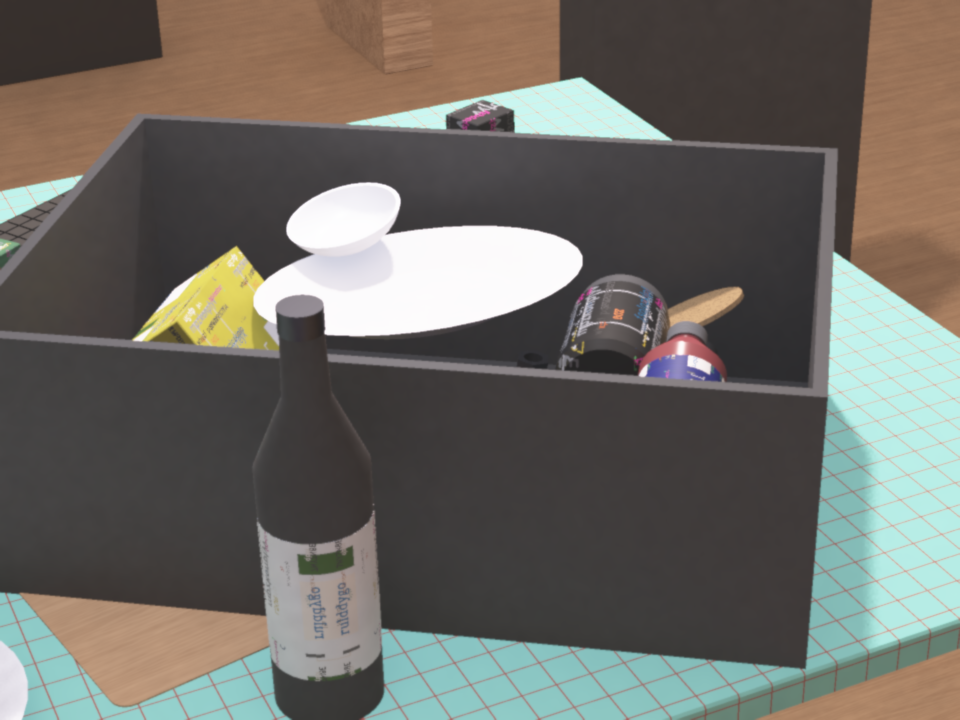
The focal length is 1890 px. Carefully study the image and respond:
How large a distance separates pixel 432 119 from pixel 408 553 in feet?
3.148

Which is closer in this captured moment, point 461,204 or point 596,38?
point 461,204

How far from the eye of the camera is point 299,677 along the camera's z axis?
1250 millimetres

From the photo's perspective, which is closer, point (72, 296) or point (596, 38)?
point (72, 296)

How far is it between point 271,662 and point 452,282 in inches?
14.30

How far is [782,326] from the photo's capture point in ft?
5.313

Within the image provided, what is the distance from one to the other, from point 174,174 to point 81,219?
164mm

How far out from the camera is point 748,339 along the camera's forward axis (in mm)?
1631

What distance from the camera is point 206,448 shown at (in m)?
1.307

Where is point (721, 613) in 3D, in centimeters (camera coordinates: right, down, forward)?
(16.6, 17.5, 129.8)

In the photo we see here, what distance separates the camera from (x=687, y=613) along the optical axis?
1303 millimetres

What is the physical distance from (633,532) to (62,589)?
1.417 feet

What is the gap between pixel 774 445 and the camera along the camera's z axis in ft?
4.017

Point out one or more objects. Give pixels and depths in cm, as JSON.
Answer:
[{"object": "bottle", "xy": [317, 535], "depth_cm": 118.9}, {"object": "plate", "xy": [427, 280], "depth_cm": 150.5}]

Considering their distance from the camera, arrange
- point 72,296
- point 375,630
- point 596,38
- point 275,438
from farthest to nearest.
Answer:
1. point 596,38
2. point 72,296
3. point 375,630
4. point 275,438

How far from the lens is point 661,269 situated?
161.3 cm

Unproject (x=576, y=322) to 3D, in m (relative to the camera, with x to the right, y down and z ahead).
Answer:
(0.074, -0.029, 1.436)

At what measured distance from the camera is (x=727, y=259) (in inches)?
62.88
